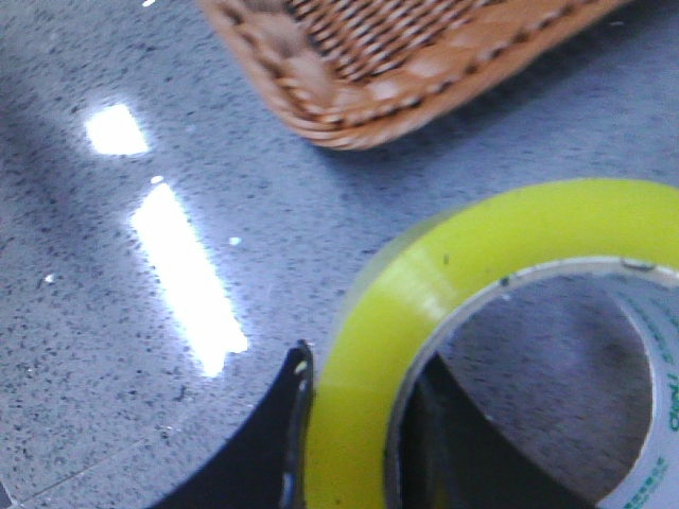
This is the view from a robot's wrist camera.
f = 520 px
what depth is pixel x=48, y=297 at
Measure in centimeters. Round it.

About 24 centimeters from the camera.

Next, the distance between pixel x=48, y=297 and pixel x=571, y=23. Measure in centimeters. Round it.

It comes to 25 centimeters.

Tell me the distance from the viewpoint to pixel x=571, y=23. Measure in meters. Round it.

0.19 meters.

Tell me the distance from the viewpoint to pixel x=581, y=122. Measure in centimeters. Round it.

The depth is 26 centimeters.

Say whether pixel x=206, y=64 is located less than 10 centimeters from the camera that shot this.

no

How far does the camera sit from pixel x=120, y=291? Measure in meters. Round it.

Around 0.24 meters.

